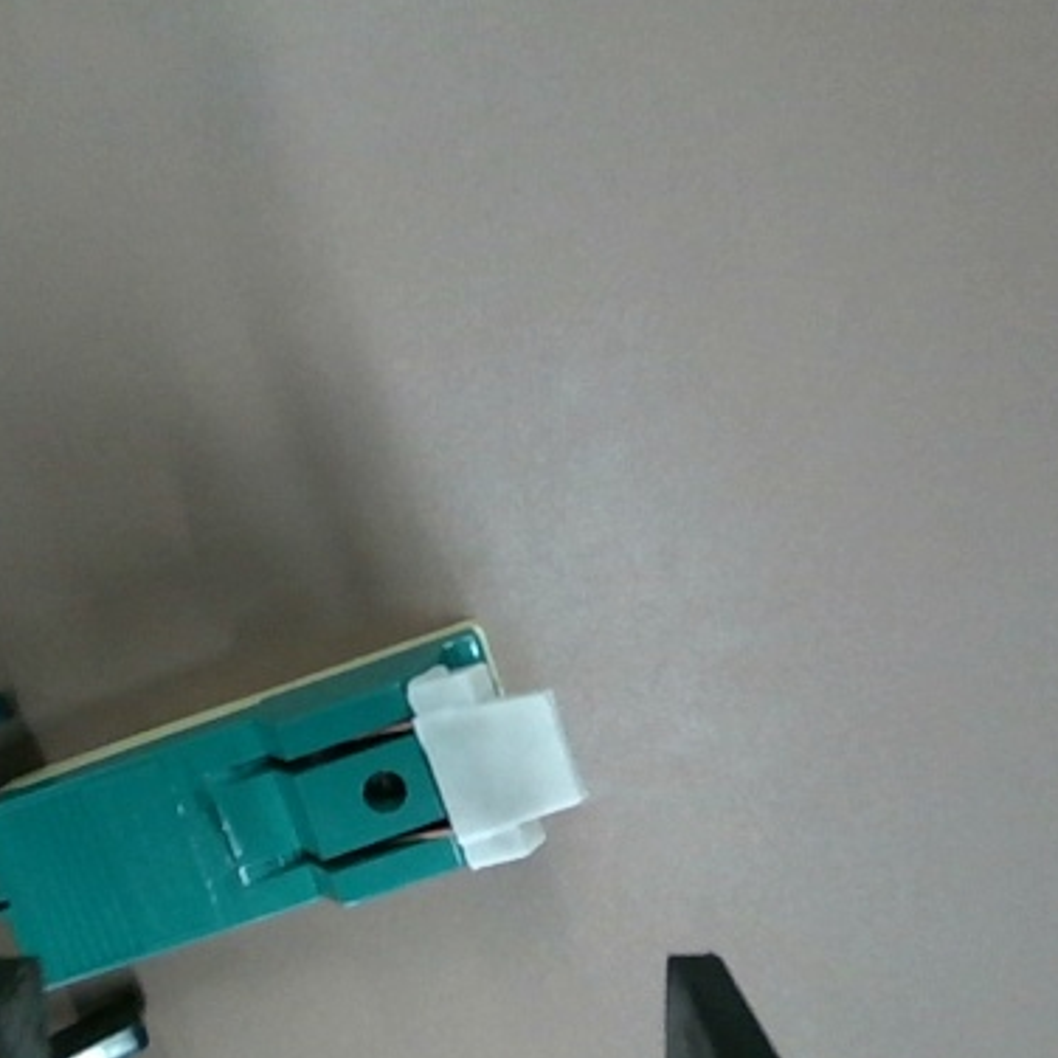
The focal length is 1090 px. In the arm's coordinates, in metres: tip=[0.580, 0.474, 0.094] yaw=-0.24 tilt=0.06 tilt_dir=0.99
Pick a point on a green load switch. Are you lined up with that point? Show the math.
Green load switch: at (384, 772)
Going straight down, the gripper lands at: (364, 879)
Error right in the picture ≈ 0.004 m
Error up in the picture ≈ 0.021 m
Picture right, in the arm's axes = (cos(yaw), sin(yaw)) = (cos(-0.24), sin(-0.24)) = (0.971, -0.238)
Picture up, in the arm's axes = (-sin(yaw), cos(yaw)) = (0.238, 0.971)
Move = error right × picture right + error up × picture up = 0.004 × (0.971, -0.238) + 0.021 × (0.238, 0.971) = (0.009, 0.019) m
New position = tip + move = (0.580, 0.474) + (0.009, 0.019) = (0.589, 0.493) m
Length of the move = √(0.009² + 0.019²) = 0.021 m
Lined up (within 0.02 m)? 0.021 ≥ 0.02, so no
